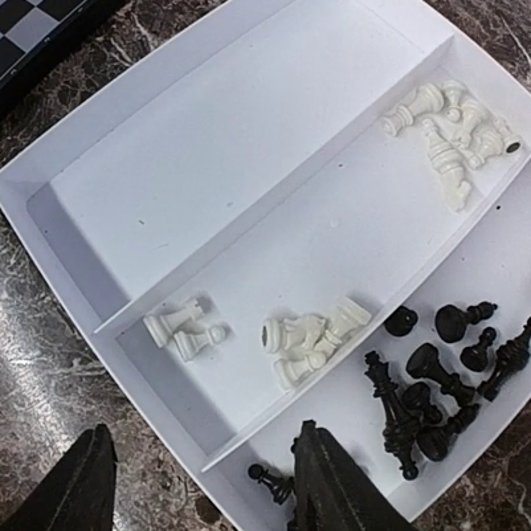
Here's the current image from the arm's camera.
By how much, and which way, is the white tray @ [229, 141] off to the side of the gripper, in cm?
1.4 cm to the right.

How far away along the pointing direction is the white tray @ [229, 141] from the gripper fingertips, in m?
0.187 m.

